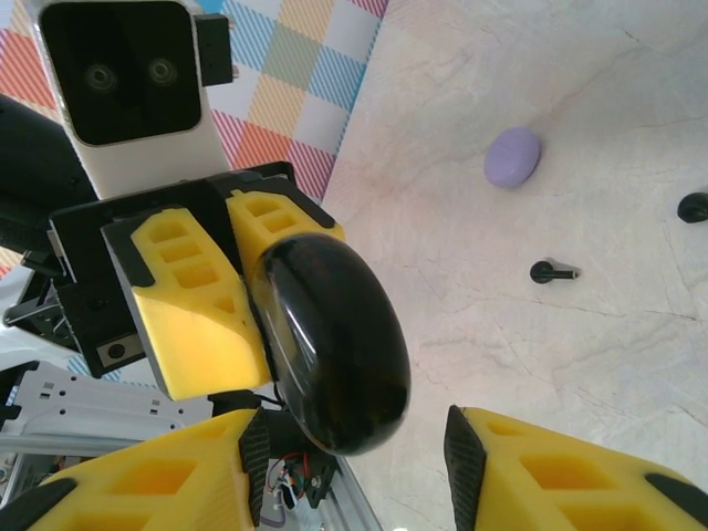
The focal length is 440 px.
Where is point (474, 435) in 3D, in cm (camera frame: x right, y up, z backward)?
(2.1, -2.9, -7.4)

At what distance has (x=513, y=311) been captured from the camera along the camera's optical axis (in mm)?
328

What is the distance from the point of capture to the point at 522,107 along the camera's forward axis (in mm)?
373

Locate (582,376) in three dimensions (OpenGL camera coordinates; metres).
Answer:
(0.144, -0.068, -0.267)

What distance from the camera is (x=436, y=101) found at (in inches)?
20.07

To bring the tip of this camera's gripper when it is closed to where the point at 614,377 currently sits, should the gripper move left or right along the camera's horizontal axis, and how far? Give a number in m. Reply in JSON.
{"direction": "right", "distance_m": 0.152}

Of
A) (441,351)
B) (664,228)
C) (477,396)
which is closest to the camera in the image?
(664,228)

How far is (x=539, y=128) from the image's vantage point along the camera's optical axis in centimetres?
35.0

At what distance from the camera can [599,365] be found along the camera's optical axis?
0.850 ft

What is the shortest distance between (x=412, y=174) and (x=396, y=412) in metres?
0.461

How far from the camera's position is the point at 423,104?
536 mm

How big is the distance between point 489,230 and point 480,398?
0.140 metres

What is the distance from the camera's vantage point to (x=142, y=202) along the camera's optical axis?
5.93 inches

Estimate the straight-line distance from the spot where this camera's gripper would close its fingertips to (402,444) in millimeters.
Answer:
346

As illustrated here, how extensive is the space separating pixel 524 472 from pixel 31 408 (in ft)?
1.728

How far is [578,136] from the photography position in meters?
0.314

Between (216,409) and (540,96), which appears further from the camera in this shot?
(216,409)

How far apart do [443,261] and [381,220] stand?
0.157 m

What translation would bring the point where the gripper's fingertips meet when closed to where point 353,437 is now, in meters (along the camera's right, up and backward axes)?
(-0.001, 0.002, 0.009)

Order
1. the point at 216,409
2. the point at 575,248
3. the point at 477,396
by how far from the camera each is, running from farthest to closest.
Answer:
the point at 216,409
the point at 477,396
the point at 575,248

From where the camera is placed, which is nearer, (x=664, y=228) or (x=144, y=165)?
(x=144, y=165)

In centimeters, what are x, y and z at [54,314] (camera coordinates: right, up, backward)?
(-17.2, -2.8, -25.2)

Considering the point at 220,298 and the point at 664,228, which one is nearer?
the point at 220,298

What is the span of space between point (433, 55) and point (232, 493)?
1.891 ft

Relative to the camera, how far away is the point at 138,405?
500 millimetres

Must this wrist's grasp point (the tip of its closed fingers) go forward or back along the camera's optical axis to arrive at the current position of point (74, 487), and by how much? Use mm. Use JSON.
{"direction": "back", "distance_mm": 32}
